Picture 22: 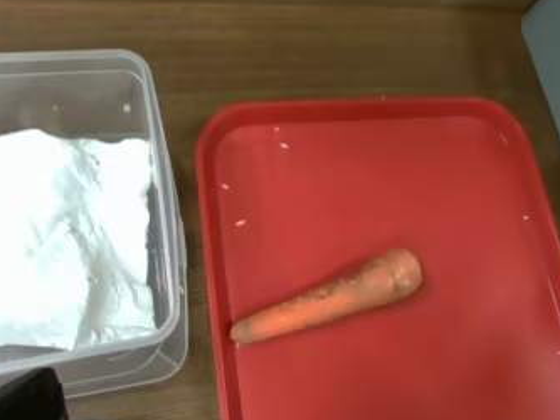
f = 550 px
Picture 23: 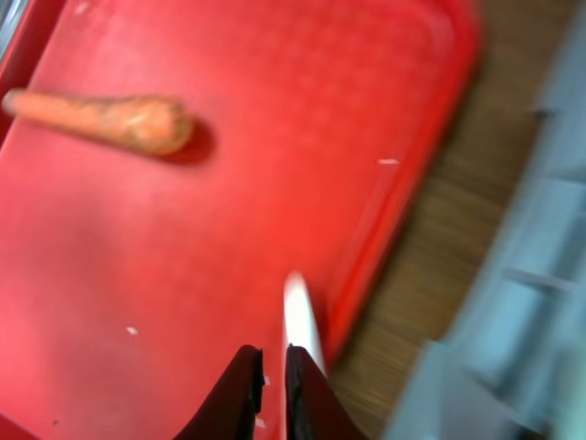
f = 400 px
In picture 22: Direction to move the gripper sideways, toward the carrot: right.
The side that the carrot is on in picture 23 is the left.
